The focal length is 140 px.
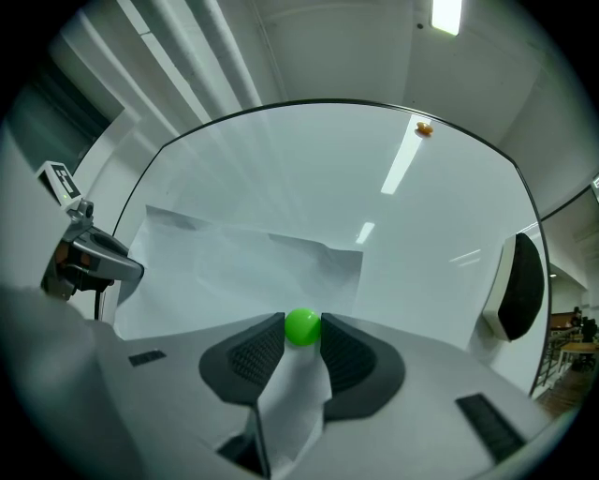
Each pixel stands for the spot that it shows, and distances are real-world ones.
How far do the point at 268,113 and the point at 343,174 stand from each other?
9.80 inches

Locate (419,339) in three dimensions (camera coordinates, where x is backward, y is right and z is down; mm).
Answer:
(-93, 111, 92)

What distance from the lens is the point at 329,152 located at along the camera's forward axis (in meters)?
0.166

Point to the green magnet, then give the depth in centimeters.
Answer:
(301,325), 10.5 centimeters

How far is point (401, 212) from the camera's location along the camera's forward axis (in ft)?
0.400

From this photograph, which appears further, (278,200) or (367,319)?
(278,200)

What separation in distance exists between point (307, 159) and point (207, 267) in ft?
0.579

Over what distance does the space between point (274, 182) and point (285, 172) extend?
0.066ft

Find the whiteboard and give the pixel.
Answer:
(309, 170)

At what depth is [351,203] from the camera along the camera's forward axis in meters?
0.135

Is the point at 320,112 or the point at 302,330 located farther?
the point at 320,112

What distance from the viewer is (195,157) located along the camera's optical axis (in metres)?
0.245

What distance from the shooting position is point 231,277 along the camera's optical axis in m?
0.133

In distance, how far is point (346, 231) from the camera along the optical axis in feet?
0.414

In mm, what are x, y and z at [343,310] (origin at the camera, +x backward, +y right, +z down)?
(-114, 36, 61)

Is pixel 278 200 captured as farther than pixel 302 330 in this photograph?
Yes

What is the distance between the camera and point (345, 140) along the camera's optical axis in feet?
0.554

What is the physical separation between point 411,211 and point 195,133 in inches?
22.37

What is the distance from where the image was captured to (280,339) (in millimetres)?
98
